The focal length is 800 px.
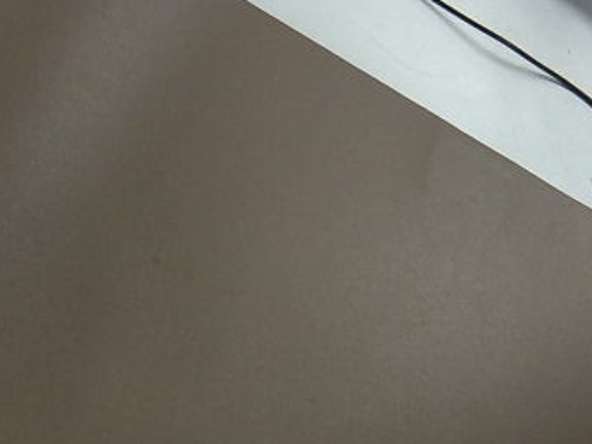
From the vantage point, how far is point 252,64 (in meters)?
0.314

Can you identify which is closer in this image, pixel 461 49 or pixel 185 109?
pixel 185 109

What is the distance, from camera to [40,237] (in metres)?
0.260

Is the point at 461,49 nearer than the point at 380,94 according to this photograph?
No

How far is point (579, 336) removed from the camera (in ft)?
1.069

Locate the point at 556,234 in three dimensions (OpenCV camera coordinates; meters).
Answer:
(0.112, 0.005, 0.341)

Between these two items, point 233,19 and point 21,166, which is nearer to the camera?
point 21,166

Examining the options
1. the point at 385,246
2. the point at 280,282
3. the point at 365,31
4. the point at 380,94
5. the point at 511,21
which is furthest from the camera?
the point at 511,21

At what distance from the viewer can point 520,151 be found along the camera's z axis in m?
0.496

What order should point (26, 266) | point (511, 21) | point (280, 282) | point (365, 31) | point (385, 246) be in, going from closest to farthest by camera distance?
point (26, 266)
point (280, 282)
point (385, 246)
point (365, 31)
point (511, 21)

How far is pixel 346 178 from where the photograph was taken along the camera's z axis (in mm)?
311

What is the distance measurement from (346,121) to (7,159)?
0.129 m

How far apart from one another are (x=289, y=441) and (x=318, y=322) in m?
0.043

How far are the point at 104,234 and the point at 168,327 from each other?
0.038 meters

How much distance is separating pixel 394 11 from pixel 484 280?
239 mm

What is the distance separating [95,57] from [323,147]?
9.1 cm

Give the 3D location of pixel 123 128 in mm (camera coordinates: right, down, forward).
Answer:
(-61, -33, 284)

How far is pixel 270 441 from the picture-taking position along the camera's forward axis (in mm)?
263

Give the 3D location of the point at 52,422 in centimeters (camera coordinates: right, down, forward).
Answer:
(-7.2, 6.0, 24.1)

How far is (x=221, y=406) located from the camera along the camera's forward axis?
262mm

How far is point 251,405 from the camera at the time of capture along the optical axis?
26.5 centimetres

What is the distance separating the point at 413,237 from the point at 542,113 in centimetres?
24.5

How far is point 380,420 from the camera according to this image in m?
0.280
